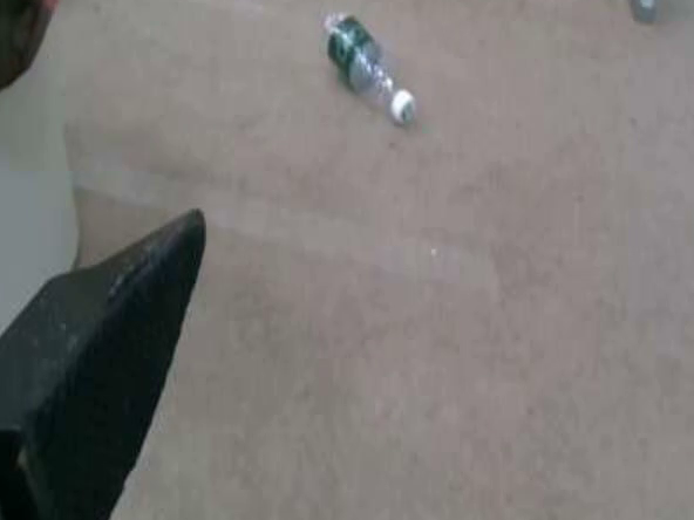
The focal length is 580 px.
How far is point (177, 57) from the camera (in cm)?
81.2
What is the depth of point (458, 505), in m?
0.412
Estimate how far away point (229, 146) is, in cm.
68.0
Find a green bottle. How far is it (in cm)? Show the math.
Location: (366, 65)
Opposite edges: (347, 85), (383, 60)
Apparent size = sqrt((383 - 347)**2 + (85 - 60)**2) = 44 px
Real size ~ 5.8 cm
Distance from the camera = focal length * real size / apparent size = 580 * 5.8 / 44 = 76.5 cm
